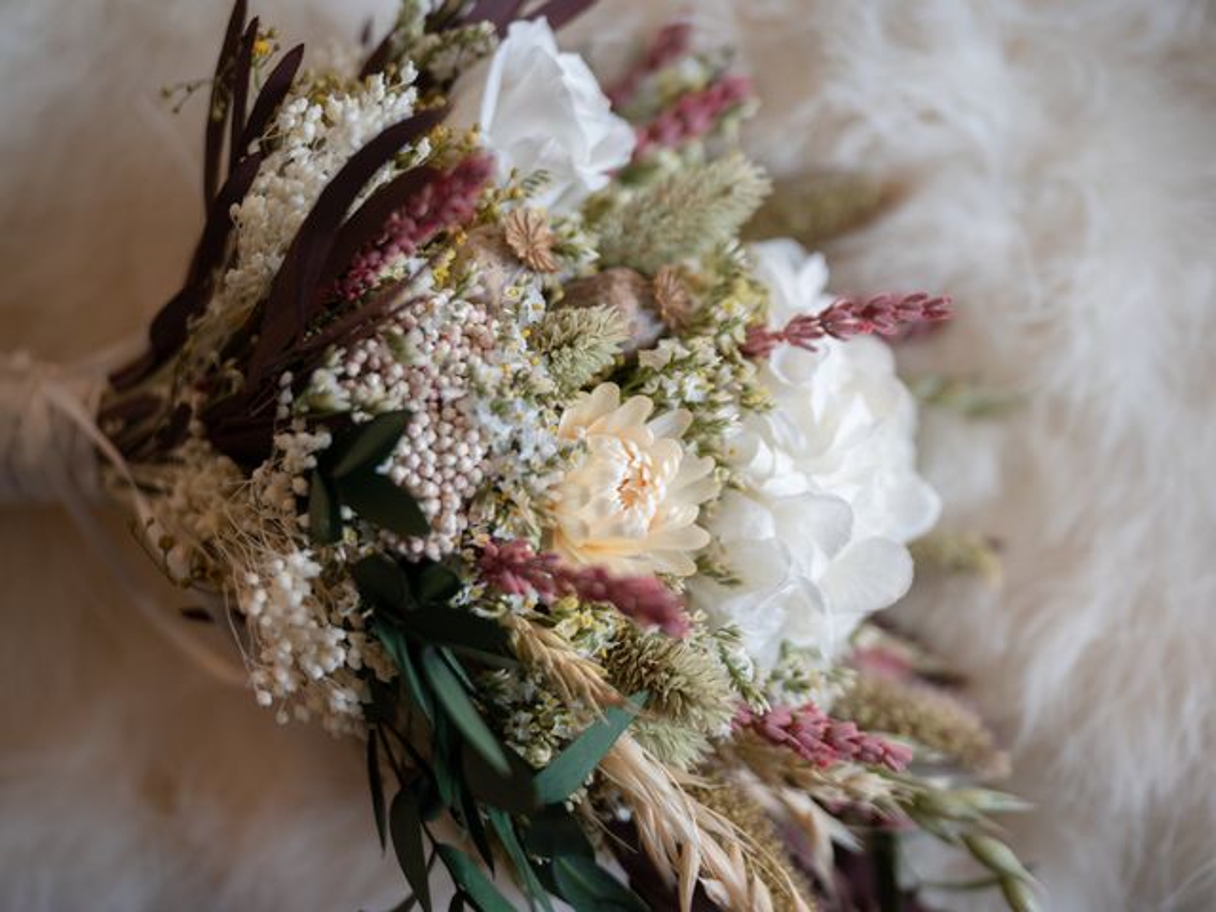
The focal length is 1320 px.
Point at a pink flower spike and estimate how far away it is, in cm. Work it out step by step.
Pixel: (582, 584)
Edge pixels: (481, 557), (686, 614)
Size in pixels = √((686 - 481)² + (614 - 557)²) = 213 px
True size ≈ 4.2 cm
Distance from the camera = focal length × true size / size in pixels = 1320 × 4.2 / 213 = 26.0 cm
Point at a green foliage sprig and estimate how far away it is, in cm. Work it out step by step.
Pixel: (683, 213)
Edge pixels: (601, 253), (764, 175)
Size in pixels = √((764 - 601)² + (253 - 175)²) = 181 px
True size ≈ 4.5 cm
Distance from the camera = focal length × true size / size in pixels = 1320 × 4.5 / 181 = 32.8 cm
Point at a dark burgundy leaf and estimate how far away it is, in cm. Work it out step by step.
Pixel: (322, 242)
Edge pixels: (247, 380), (434, 109)
Size in pixels = √((434 - 247)² + (380 - 109)²) = 329 px
True size ≈ 6.9 cm
Distance from the camera = focal length × true size / size in pixels = 1320 × 6.9 / 329 = 27.7 cm
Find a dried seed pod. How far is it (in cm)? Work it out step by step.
Pixel: (622, 301)
Edge pixels: (578, 280), (662, 333)
Size in pixels = √((662 - 578)² + (333 - 280)²) = 99 px
True size ≈ 2.3 cm
Distance from the camera = focal length × true size / size in pixels = 1320 × 2.3 / 99 = 30.7 cm
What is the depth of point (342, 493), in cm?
27.0
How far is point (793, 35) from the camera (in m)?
0.428
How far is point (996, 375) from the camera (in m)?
0.437
